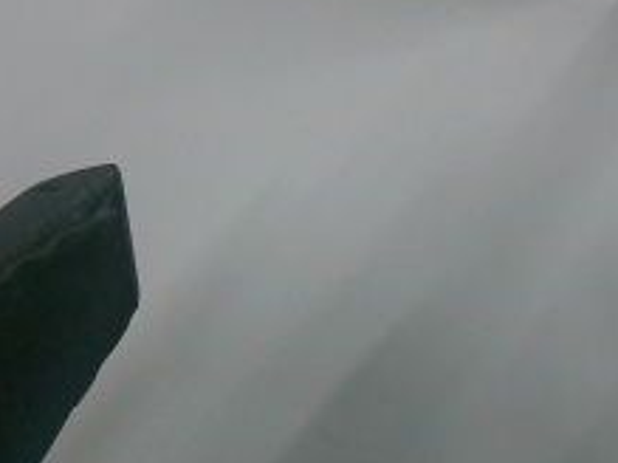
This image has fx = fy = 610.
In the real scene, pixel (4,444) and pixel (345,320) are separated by 0.080 metres, point to point.
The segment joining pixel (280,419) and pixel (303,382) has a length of 0.009 metres.
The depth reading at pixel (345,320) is 0.138 metres.
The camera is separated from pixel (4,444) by 0.070 metres.
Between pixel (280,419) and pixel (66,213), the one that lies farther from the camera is pixel (280,419).
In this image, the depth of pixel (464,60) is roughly 0.172 metres.
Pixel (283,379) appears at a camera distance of 0.134 metres.
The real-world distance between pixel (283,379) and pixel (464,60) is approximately 0.103 metres.
